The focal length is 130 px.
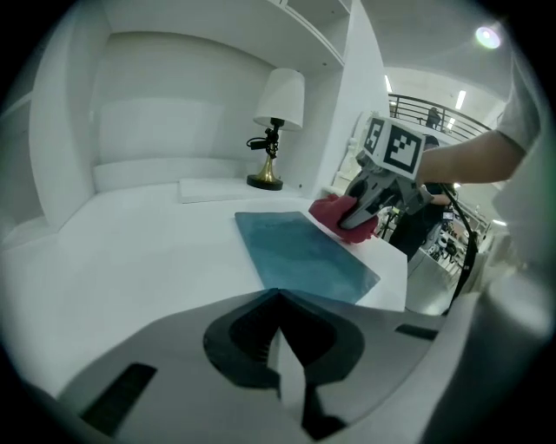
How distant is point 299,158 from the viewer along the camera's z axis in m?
0.479

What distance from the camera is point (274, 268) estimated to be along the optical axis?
151 millimetres

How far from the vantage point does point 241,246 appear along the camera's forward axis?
17.9 cm

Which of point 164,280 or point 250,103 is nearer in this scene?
point 164,280

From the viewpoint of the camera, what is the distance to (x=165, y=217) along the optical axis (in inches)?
7.66

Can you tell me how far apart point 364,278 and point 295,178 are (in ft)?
1.460

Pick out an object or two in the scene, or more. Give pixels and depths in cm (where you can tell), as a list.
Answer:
- white shelf wall (174, 130): 30.2 cm
- cloth (329, 213): 21.4 cm
- white shade (280, 99)

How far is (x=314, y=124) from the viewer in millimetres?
392

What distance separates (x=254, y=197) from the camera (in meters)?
0.358

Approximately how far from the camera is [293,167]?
513 millimetres

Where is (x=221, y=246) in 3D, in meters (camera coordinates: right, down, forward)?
(-0.075, 0.031, 0.170)

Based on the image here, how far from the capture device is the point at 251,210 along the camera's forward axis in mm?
289

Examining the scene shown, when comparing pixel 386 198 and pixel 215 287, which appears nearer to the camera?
pixel 215 287

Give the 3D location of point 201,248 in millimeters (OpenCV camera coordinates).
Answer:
(-98, 32, 159)

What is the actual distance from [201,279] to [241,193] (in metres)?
0.258

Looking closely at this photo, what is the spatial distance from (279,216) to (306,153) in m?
0.328

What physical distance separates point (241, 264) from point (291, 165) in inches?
18.98

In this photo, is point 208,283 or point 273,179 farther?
point 273,179
